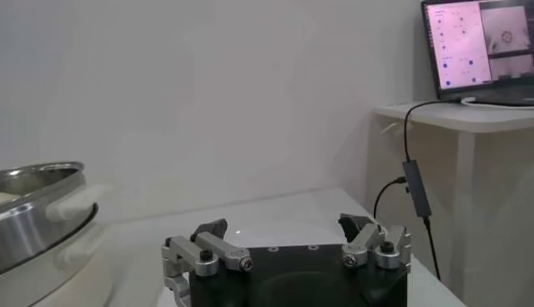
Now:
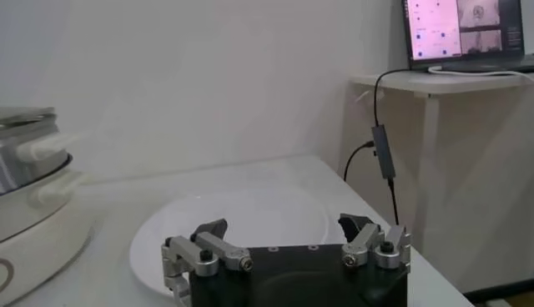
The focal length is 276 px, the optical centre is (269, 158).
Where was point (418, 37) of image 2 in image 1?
[445, 66]
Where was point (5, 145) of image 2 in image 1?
[35, 207]
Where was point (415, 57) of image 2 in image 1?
[442, 87]
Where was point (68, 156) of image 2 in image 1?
[94, 206]
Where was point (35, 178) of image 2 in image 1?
[63, 236]
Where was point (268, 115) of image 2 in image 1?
[290, 150]
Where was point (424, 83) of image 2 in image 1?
[462, 120]
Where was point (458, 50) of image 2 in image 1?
[488, 77]
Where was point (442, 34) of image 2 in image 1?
[470, 62]
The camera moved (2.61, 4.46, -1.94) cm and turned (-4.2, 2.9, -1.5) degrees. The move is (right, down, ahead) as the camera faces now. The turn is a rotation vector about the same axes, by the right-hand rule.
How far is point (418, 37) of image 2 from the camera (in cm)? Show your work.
Match in image 1: (445, 66)
Lens distortion: small
Without the rotation = (445, 66) rotated by (4.2, -2.9, 1.5) degrees = (433, 51)
Disparity in x = 433 - 418 = 15 px
Pixels from centre = 433 - 269 = 164 px
Depth = (focal length * move right - pixels from centre * move ahead) / disparity = (276 * 2.61 - 164 * (-1.94)) / 15 = (720.36 - (-318.16)) / 15 = 1038.52 / 15 = 69.2 cm
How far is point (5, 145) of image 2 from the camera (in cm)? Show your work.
Match in image 1: (35, 207)
Lens distortion: small
Without the rotation = (35, 207) rotated by (4.2, -2.9, 1.5) degrees = (11, 182)
Disparity in y = 182 - 145 = 37 px
Pixels from centre = 182 - 158 = 24 px
Depth = (focal length * move down - pixels from centre * move ahead) / disparity = (276 * 4.46 - 24 * (-1.94)) / 37 = (1230.96 - (-46.56)) / 37 = 1277.52 / 37 = 34.5 cm
